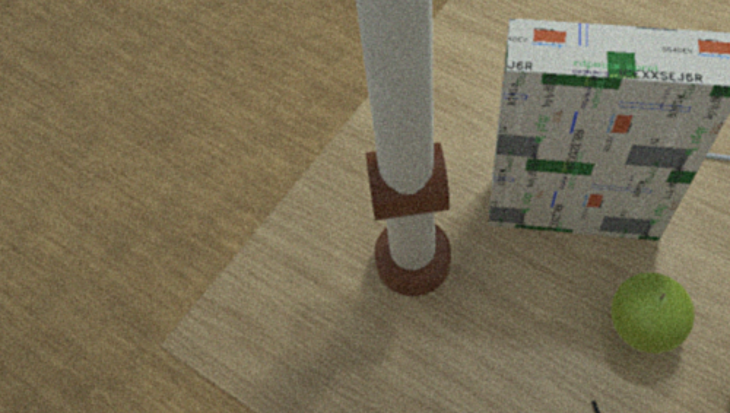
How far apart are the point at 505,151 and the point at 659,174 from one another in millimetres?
151

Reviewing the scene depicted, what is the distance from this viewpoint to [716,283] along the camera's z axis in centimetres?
77.7

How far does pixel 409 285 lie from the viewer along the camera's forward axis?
30.55 inches

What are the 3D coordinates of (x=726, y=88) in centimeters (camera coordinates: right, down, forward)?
(29.3, -9.5, 57.1)

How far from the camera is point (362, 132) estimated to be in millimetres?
916

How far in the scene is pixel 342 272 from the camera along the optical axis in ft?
2.71

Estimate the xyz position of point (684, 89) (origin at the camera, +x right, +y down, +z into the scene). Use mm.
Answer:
(262, -95, 581)

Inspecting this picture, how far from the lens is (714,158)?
0.85 metres

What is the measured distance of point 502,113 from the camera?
2.123 feet

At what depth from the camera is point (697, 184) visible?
2.747 ft

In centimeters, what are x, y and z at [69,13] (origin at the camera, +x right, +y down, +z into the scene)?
(-85.1, -55.9, 216.3)

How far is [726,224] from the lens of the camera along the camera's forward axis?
0.81m

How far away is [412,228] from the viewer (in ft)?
2.29
